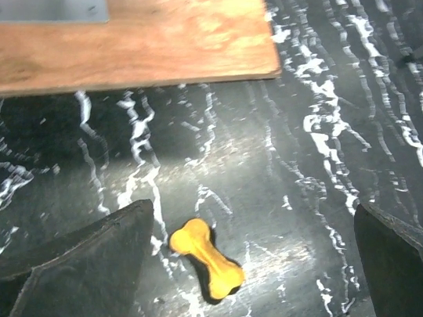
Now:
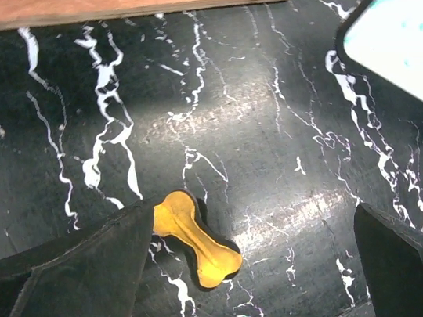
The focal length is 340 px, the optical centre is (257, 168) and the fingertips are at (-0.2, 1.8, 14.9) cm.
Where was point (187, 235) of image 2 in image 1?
[202, 254]
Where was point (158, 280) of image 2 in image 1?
[174, 295]
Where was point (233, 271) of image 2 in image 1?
[237, 286]
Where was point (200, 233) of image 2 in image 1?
[212, 253]
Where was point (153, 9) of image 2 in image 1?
[178, 81]
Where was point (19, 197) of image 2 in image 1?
[67, 221]
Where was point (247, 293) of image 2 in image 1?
[246, 307]
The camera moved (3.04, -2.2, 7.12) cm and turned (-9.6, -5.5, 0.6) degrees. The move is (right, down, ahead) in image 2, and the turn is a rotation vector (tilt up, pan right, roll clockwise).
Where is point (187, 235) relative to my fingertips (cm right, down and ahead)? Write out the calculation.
Match in image 1: (202, 254)
Lens distortion: small
Without the rotation = (202, 254) rotated by (9.6, 5.5, -0.6) degrees = (237, 195)
Shift in x = 237 − 187 = 50 px
Pixels from centre = 237 − 257 = -20 px
Depth = (focal length × move right − pixels from centre × move ahead) / shift = (340 × 3.04 − (-20) × 7.12) / 50 = (1033.6 − (-142.4)) / 50 = 1176 / 50 = 23.5 cm
Right of the camera = (x − centre x) × depth / focal length = (187 − 257) × 23.5 / 340 = -4.8 cm
Down from the camera = (y − centre y) × depth / focal length = (235 − 168) × 23.5 / 340 = 4.6 cm
From the fingertips = (right, down, depth) − fingertips = (-4.8, 4.6, 23.5) − (-0.2, 1.8, 14.9) = (-4.6, 2.8, 8.6) cm
Would closing now pinch that exact spot? no
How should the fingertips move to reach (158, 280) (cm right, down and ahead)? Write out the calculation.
Match in image 1: (174, 295)
Lens distortion: small
Without the rotation = (174, 295) rotated by (9.6, 5.5, -0.6) degrees = (212, 232)
Shift in x = 212 − 158 = 54 px
Pixels from centre = 212 − 257 = -45 px
Depth = (focal length × move right − pixels from centre × move ahead) / shift = (340 × 3.04 − (-45) × 7.12) / 54 = (1033.6 − (-320.4)) / 54 = 1354 / 54 = 25.1 cm
Right of the camera = (x − centre x) × depth / focal length = (158 − 257) × 25.1 / 340 = -7.3 cm
Down from the camera = (y − centre y) × depth / focal length = (280 − 168) × 25.1 / 340 = 8.3 cm
From the fingertips = (right, down, depth) − fingertips = (-7.3, 8.3, 25.1) − (-0.2, 1.8, 14.9) = (-7.1, 6.5, 10.2) cm
Would closing now pinch that exact spot? no
